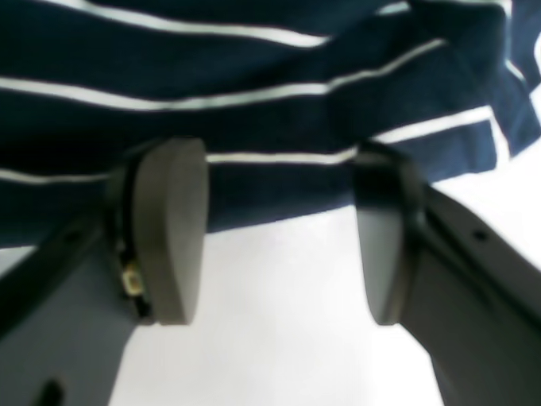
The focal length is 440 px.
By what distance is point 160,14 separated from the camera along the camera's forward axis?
0.405 ft

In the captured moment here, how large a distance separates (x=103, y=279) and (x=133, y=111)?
0.208 feet

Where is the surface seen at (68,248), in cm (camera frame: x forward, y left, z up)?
(7.7, 3.5, -0.8)

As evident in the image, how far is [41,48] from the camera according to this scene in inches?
4.61

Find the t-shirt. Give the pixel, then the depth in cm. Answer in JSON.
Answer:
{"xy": [6, 66], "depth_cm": 11.6}

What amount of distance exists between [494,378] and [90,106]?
4.64 inches

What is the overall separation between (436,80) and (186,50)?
7.9cm

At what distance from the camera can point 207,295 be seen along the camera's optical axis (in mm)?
144

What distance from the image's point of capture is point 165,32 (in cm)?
12.5

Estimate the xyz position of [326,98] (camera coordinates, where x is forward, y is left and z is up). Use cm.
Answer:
(14.0, -1.8, 3.4)

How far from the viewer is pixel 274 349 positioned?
14.8 centimetres

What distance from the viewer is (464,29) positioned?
0.457ft

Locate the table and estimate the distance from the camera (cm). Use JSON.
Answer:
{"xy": [276, 384], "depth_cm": 14.8}

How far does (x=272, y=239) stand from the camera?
14.9 centimetres

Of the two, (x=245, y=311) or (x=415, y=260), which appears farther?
(x=245, y=311)

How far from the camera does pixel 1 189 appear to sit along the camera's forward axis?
0.123m

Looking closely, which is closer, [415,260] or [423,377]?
[415,260]

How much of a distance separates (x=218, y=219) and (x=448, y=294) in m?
0.075
